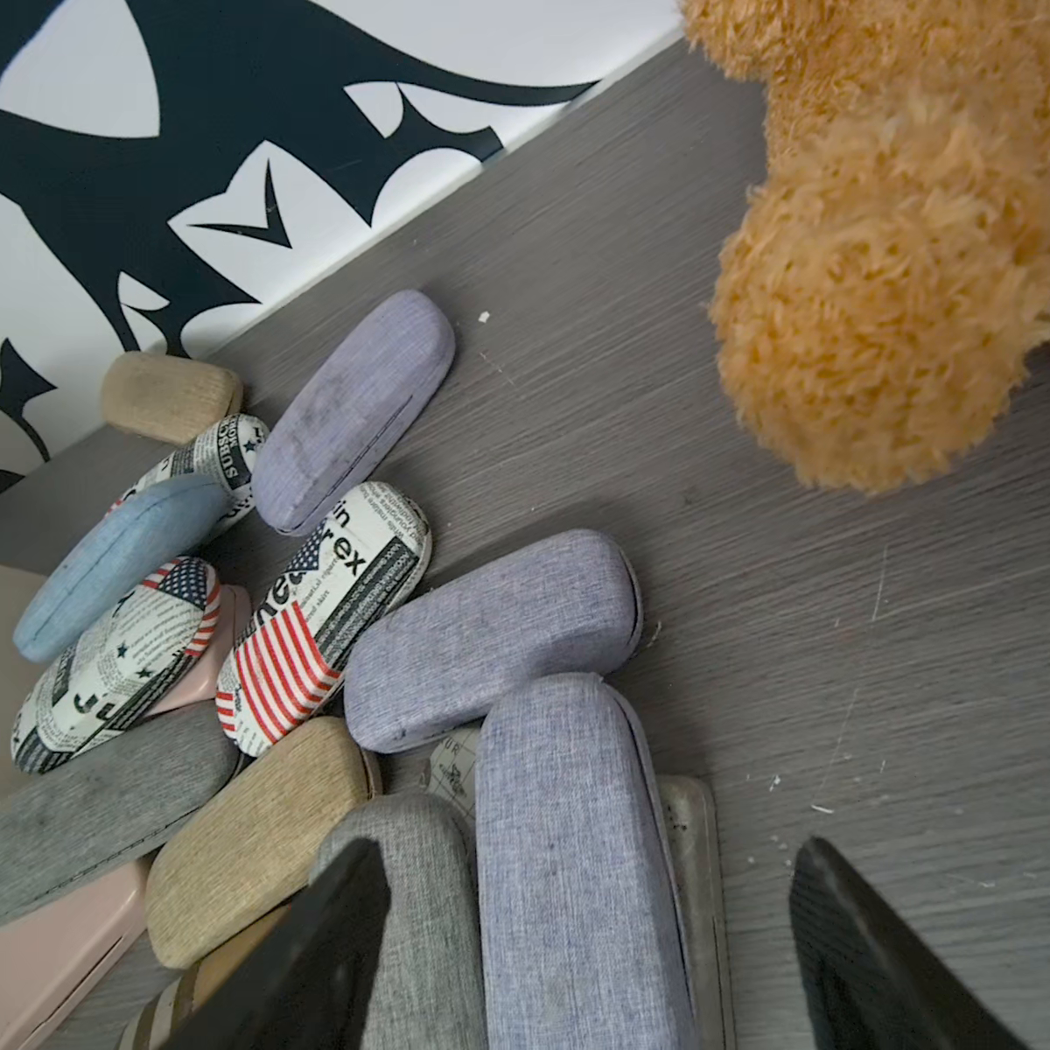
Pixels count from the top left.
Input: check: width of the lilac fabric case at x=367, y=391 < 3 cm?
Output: no
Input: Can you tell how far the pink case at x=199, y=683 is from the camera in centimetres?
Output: 32.5
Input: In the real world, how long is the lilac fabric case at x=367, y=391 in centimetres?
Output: 15.5
